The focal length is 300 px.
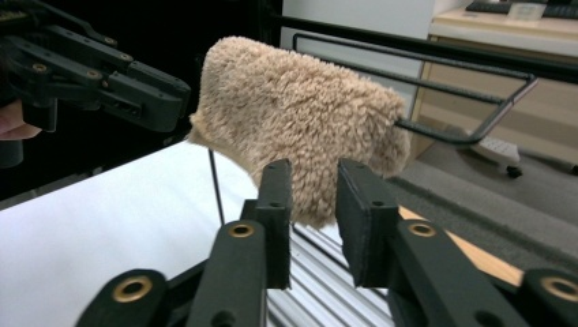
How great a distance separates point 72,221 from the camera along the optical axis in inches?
17.24

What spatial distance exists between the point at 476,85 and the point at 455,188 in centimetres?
49.9

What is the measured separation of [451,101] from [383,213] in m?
1.41

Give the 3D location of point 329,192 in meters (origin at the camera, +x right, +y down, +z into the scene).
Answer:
(0.017, 0.013, 0.127)

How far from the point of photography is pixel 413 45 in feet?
3.09

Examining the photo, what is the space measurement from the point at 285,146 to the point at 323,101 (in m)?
0.03

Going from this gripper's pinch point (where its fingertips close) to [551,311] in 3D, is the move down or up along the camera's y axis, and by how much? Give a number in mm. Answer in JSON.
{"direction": "down", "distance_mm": 19}

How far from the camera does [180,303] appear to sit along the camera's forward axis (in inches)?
2.38

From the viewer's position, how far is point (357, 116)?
0.13 m

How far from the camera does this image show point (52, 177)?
1364 mm

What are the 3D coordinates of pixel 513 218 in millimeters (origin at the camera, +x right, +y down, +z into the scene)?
(964, 238, 1260)

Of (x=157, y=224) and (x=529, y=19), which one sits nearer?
(x=157, y=224)

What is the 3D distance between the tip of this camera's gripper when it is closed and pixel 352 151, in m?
0.03

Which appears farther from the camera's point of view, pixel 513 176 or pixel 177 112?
pixel 513 176

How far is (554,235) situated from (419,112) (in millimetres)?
730

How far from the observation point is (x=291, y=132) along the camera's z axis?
0.14 m

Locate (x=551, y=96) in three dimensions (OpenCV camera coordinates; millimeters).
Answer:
(916, -234, 1024)

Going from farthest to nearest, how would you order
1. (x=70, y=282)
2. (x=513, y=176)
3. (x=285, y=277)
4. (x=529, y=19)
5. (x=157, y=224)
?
(x=513, y=176)
(x=529, y=19)
(x=157, y=224)
(x=70, y=282)
(x=285, y=277)

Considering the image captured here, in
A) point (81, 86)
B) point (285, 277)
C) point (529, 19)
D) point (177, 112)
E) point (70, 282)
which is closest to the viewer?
point (285, 277)

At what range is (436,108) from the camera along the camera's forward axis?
1333 millimetres

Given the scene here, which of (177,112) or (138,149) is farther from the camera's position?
(138,149)

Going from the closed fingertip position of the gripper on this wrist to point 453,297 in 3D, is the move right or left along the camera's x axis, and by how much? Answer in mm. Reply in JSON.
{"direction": "right", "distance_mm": 19}

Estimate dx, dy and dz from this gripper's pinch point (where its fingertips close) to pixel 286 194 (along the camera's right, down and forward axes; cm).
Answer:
(-0.9, 0.2, -3.3)

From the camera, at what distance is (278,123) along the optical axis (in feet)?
0.48

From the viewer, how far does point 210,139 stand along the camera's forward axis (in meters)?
0.18

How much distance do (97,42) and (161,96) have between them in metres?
0.07

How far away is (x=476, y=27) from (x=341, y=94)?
1.21 meters
